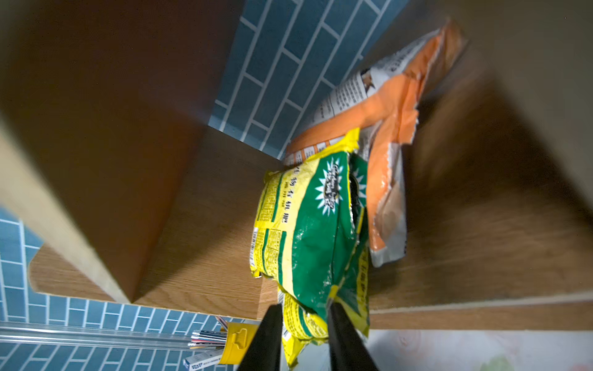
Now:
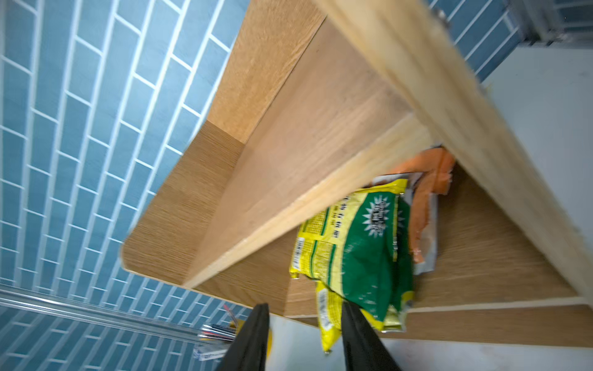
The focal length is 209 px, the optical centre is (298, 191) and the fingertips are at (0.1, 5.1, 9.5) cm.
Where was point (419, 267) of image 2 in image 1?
[380, 256]
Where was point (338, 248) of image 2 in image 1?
[287, 236]
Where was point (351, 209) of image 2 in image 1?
[302, 183]
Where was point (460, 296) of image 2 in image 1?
[442, 290]
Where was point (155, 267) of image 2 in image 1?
[79, 284]
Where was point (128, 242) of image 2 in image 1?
[38, 258]
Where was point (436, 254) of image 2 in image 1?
[406, 233]
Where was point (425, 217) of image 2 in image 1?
[386, 180]
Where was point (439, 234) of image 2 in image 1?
[407, 205]
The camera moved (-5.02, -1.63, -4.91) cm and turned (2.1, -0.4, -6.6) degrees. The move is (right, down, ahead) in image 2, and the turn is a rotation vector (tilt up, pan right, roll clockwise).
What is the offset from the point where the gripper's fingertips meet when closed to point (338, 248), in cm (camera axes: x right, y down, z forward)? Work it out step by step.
In image 1: (287, 236)
Lens distortion: small
Without the rotation = (287, 236) rotated by (-2.1, 0.4, 6.6) degrees = (283, 243)
Parallax in x = 283 − 338 = -55 px
Pixels from centre = 283 − 298 = -15 px
Depth = (focal length × move right − pixels from centre × move ahead) ÷ parallax = (209 × (-5.02) − (-15) × (-4.91)) ÷ (-55) = (-1049.18 − 73.65) ÷ (-55) = -1122.83 ÷ (-55) = 20.4 cm
Right of the camera ≈ 3.8 cm
Down from the camera ≈ 5.2 cm
Offset = (right, down, depth) − fingertips = (3.8, 5.2, 20.4) − (0.1, 5.1, 9.5) = (3.7, 0.1, 10.9) cm
Is that point where the fingertips would close? no
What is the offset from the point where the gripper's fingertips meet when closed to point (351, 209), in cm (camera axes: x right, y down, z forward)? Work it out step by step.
In image 1: (302, 183)
Lens distortion: small
Without the rotation = (302, 183) rotated by (-2.1, 0.4, 6.6) degrees = (304, 191)
Parallax in x = 304 − 351 = -47 px
Pixels from centre = 304 − 298 = 6 px
Depth = (focal length × move right − pixels from centre × move ahead) ÷ parallax = (209 × (-5.02) − 6 × (-4.91)) ÷ (-47) = (-1049.18 − (-29.46)) ÷ (-47) = -1019.72 ÷ (-47) = 21.7 cm
Right of the camera = (x − centre x) × depth ÷ focal length = (351 − 298) × 21.7 ÷ 209 = 5.5 cm
Down from the camera = (y − centre y) × depth ÷ focal length = (209 − 191) × 21.7 ÷ 209 = 1.9 cm
Offset = (right, down, depth) − fingertips = (5.5, 1.9, 21.7) − (0.1, 5.1, 9.5) = (5.4, -3.2, 12.2) cm
Is that point where the fingertips would close? no
